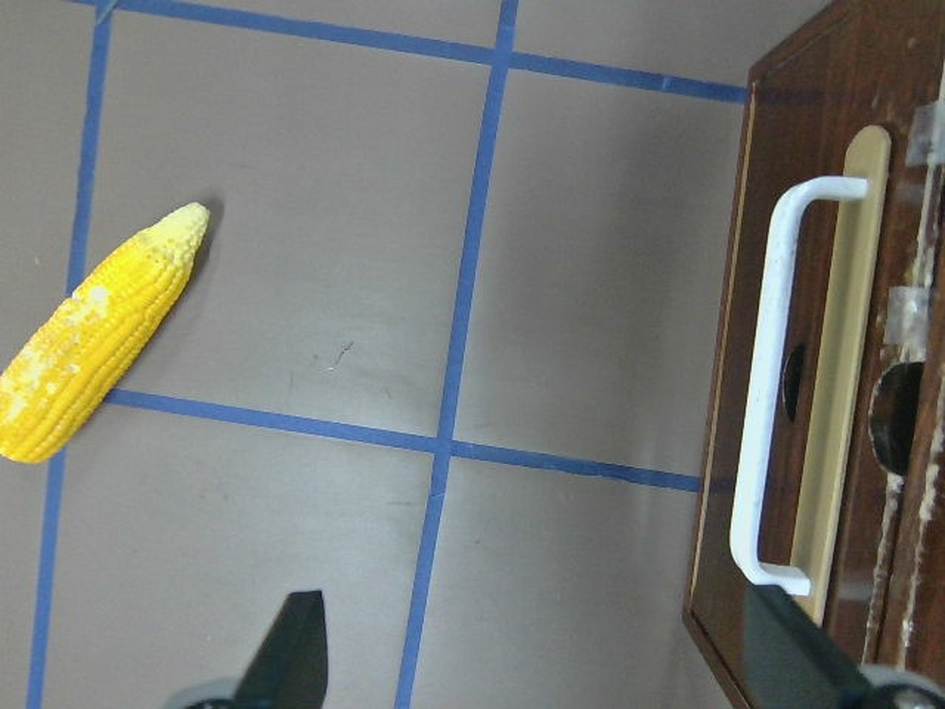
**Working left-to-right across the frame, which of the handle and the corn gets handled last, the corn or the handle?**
the handle

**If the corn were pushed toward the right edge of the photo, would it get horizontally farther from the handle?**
no

